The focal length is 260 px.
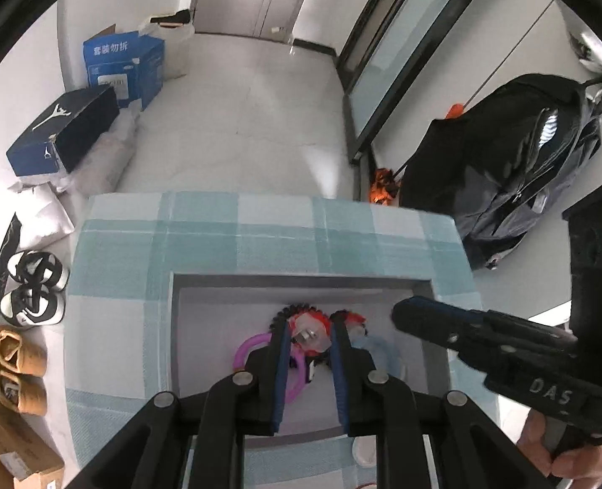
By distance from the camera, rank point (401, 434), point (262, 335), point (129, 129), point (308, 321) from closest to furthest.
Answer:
point (401, 434) < point (308, 321) < point (262, 335) < point (129, 129)

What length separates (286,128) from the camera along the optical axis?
1.007m

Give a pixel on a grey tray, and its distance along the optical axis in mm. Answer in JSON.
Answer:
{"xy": [300, 279], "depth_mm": 155}

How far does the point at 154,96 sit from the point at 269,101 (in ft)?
1.780

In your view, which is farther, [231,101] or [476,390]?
[231,101]

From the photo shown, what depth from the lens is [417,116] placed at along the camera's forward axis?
0.698 metres

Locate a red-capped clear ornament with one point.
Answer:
(308,330)

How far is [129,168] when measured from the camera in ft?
2.278

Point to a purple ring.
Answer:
(245, 349)

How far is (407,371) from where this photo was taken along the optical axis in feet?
0.615

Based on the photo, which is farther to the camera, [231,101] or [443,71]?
[231,101]

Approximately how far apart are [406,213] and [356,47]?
176.3 centimetres

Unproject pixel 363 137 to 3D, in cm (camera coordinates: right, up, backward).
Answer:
(22.3, 39.6, -87.2)

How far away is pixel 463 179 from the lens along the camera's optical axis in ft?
1.100

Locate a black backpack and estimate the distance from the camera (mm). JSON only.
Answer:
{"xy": [518, 168], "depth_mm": 216}

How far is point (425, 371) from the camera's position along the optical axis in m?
0.168

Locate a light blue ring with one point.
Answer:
(386, 349)

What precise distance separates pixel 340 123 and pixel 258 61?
746mm

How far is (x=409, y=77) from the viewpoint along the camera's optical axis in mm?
614

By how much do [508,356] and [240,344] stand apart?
16.7 cm

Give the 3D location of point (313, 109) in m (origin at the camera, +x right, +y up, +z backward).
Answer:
(0.057, 0.662, -1.145)

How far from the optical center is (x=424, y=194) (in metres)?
0.452
